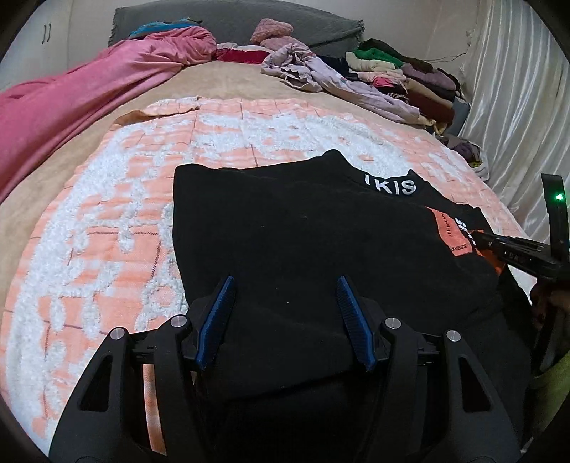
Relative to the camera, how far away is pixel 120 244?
0.410 feet

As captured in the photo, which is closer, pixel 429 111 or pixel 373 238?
pixel 373 238

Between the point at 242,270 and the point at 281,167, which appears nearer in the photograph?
the point at 242,270

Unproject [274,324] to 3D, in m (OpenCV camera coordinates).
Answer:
(-0.005, 0.048, 0.101)

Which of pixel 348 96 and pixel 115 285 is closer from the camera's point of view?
pixel 115 285

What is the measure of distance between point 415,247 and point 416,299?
0.050m

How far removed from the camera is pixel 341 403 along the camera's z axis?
73 mm

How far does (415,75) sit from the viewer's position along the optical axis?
3.841ft

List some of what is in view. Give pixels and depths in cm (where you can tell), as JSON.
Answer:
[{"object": "lilac garment", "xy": [331, 75], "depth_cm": 66.0}, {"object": "pink duvet", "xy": [71, 93]}, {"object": "grey headboard", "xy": [249, 21]}, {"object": "small black sweater", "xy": [303, 232], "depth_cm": 14.0}, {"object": "curtain", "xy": [516, 107]}, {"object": "orange-and-white blanket", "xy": [107, 220], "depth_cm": 13.5}]

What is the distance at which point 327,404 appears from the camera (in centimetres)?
7.2

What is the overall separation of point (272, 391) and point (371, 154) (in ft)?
1.111

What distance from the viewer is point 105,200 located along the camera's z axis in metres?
0.148

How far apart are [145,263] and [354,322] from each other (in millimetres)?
128

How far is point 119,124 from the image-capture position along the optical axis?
0.833ft

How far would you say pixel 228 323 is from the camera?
0.317 feet

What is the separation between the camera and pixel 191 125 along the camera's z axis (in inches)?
10.75

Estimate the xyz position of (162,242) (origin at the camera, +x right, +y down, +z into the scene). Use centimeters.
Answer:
(-8.5, 1.1, 13.6)
